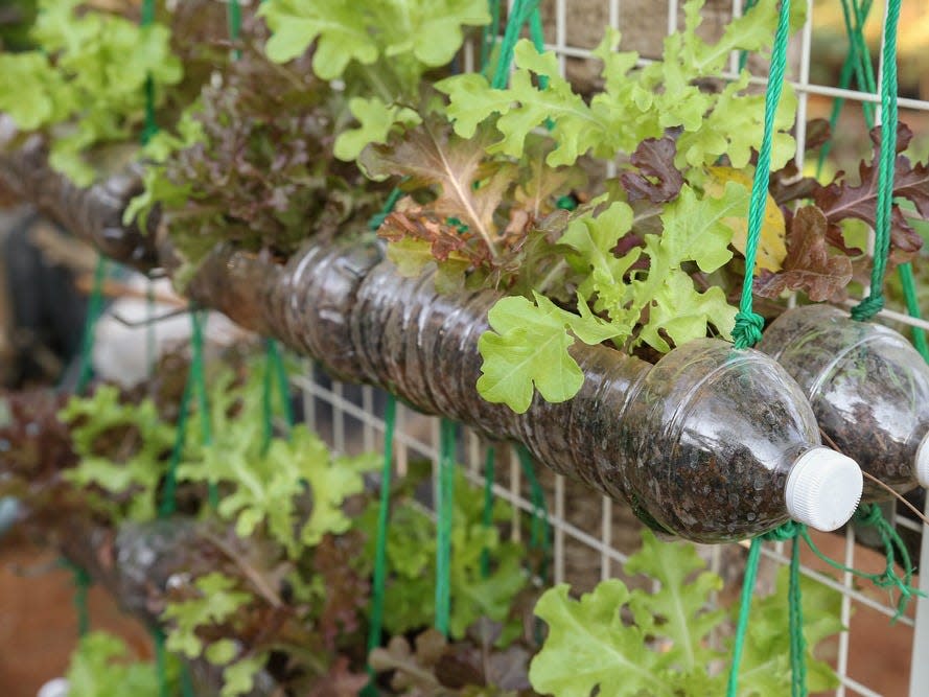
Input: Tell me the distance from the viewpoint to the white bottle cap at 823,489. In millimeters, please. Use a full sentence.
Output: The picture puts the white bottle cap at 823,489 at a depth of 644 millimetres.
Input: What would you say the width of the white bottle cap at 823,489 is, in millimeters? Use a full sentence.
Output: The width across the white bottle cap at 823,489 works out to 29 millimetres.
Input: How far from the camera would you say the plastic bottle planter at 617,423 is, in millimeters? Use a full sentence.
Output: Looking through the camera, the plastic bottle planter at 617,423 is about 684 millimetres away.
